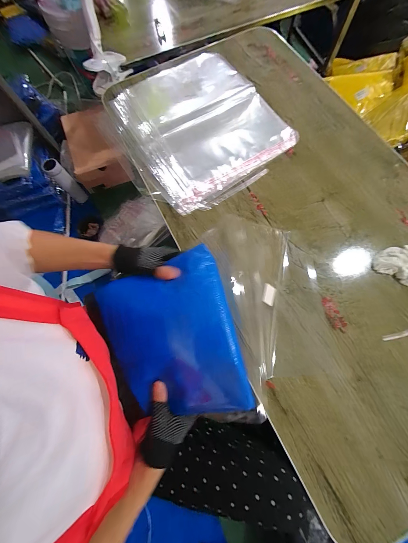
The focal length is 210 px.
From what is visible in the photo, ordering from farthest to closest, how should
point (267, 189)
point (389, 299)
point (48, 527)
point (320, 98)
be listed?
point (320, 98), point (267, 189), point (389, 299), point (48, 527)

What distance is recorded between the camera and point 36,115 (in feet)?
3.522

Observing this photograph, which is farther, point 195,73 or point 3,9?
point 3,9

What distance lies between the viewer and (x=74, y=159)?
3.387 ft

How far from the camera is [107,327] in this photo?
15.44 inches

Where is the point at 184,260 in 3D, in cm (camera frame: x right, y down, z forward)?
(-3.2, -1.8, 35.2)

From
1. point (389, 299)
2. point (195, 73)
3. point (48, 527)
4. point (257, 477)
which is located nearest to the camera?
point (48, 527)

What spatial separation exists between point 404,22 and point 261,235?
1547 millimetres

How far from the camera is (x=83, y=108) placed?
108.0 centimetres

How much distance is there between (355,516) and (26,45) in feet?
8.768

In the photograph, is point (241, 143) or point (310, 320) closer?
point (310, 320)

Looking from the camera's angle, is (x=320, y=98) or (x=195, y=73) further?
(x=195, y=73)

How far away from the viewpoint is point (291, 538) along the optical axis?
0.624 m

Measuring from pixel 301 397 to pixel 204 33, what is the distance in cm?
109.8

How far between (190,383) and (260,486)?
219 millimetres

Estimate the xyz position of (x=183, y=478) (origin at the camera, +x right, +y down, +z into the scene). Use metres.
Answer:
(-0.036, 0.365, 0.378)

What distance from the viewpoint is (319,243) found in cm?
48.3

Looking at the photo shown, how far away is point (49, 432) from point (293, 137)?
2.347ft

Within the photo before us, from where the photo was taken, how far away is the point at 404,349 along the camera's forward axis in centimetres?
41.5

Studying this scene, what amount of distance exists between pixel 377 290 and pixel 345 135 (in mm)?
412

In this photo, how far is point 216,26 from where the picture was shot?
0.742m

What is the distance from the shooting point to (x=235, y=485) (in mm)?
353

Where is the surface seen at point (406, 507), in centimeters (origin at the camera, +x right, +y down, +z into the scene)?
(32.9, 38.4, 34.8)
